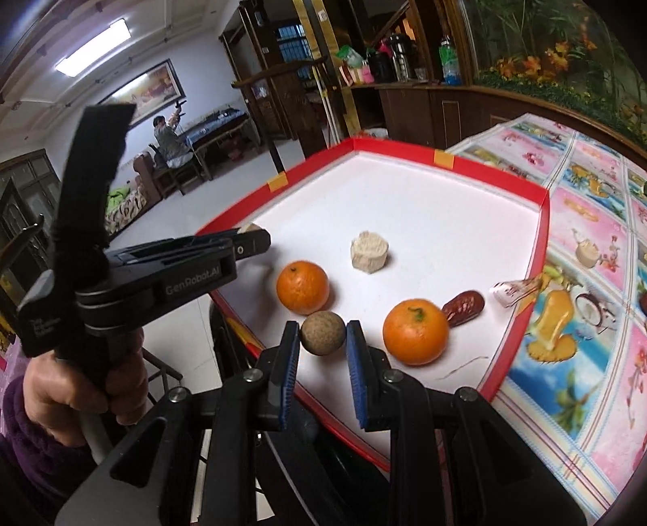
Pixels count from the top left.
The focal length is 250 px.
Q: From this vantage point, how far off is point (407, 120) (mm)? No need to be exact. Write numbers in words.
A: One thousand three hundred fifteen millimetres
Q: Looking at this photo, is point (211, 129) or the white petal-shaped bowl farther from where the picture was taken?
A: Not in this picture
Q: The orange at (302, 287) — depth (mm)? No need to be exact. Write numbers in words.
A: One hundred forty-four millimetres
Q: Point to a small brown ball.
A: (322, 333)
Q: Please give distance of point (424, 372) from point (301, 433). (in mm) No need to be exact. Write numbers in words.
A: Seventy-seven millimetres
